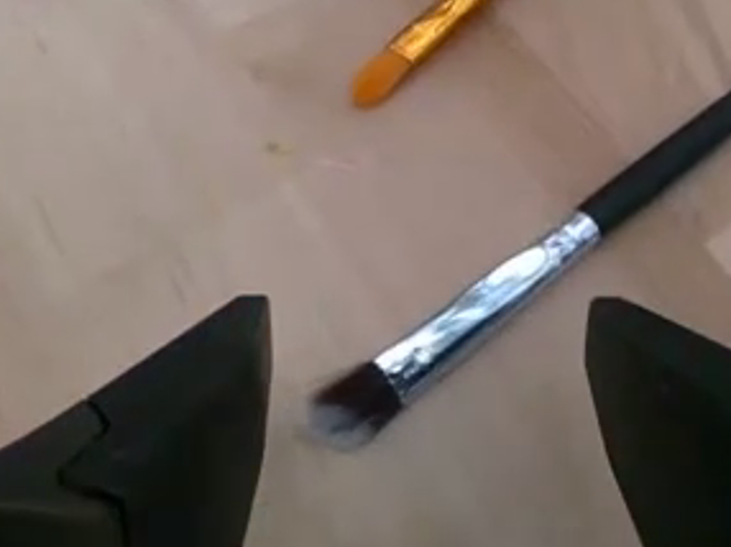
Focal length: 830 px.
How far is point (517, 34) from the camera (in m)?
0.153
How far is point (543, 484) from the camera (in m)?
0.116
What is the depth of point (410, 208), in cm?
13.7
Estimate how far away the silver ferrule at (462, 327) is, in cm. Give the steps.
Actual size ≈ 4.2 cm
Edges: (389, 383), (597, 226)
Size in the image = √((597 − 389)² + (383 − 226)²) = 261 px
Depth = focal length × actual size ÷ size in the image = 830 × 4.2 ÷ 261 = 13.4 cm
